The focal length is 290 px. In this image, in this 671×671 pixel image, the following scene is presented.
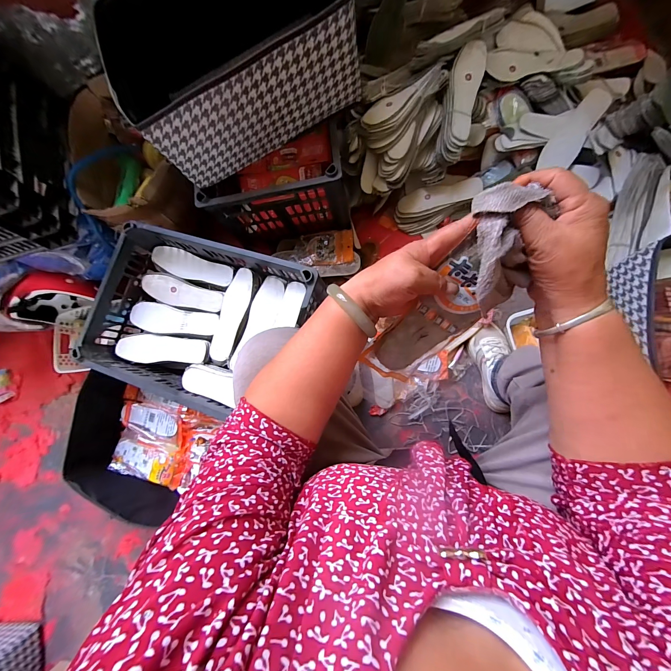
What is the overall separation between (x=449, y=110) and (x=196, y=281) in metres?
0.75

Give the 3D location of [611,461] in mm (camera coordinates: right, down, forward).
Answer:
(239, 109, 250)

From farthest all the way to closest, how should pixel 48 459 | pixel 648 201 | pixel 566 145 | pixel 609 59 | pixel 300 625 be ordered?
pixel 48 459, pixel 609 59, pixel 566 145, pixel 648 201, pixel 300 625

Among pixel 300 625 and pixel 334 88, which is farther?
pixel 334 88

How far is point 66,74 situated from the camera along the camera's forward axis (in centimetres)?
73.4

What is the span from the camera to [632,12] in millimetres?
836

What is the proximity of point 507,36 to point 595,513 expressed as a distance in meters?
1.03

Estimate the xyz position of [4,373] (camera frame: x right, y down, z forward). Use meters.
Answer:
(-1.153, 0.132, 1.004)

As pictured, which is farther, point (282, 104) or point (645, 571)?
point (282, 104)

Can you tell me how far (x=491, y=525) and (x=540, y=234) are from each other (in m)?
0.24

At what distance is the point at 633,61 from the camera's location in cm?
74.6

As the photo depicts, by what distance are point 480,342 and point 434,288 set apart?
0.53 m

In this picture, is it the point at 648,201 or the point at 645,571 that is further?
the point at 648,201

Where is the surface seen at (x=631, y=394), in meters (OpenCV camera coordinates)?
(0.240, 0.048, 0.234)

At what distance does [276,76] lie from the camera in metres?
0.50

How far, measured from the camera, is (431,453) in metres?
0.30

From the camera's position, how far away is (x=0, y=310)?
2.695 ft

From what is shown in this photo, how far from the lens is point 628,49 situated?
0.76m

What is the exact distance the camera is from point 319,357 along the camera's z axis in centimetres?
29.5

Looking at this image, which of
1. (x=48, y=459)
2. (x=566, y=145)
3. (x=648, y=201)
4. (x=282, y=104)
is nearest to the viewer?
(x=282, y=104)

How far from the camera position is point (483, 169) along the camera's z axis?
80.3 cm

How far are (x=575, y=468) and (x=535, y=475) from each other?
0.348ft

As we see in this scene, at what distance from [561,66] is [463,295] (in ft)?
2.68
